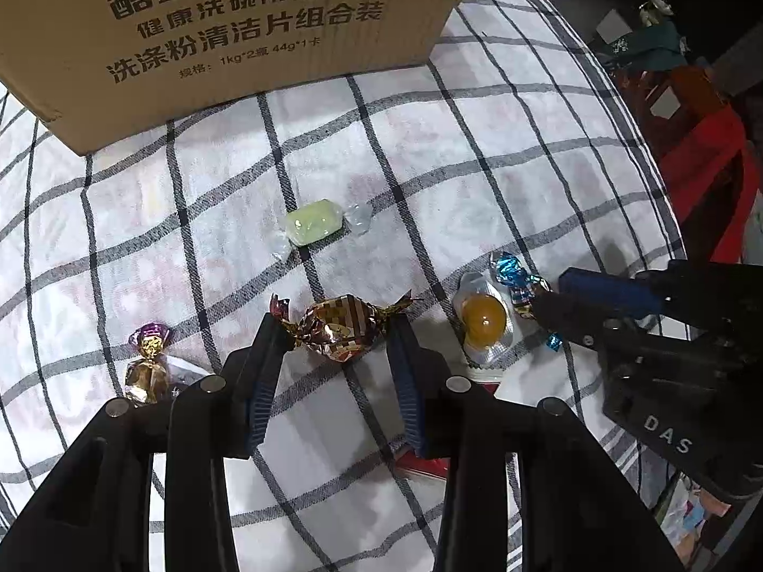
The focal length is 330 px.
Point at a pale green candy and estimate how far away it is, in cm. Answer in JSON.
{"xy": [310, 224], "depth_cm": 15.3}
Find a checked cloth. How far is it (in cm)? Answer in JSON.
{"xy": [507, 141], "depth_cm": 18.8}
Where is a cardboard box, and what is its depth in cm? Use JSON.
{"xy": [130, 2], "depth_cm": 8.4}
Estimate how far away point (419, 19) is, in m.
0.146
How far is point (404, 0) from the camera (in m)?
0.131
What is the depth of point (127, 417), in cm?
6.2
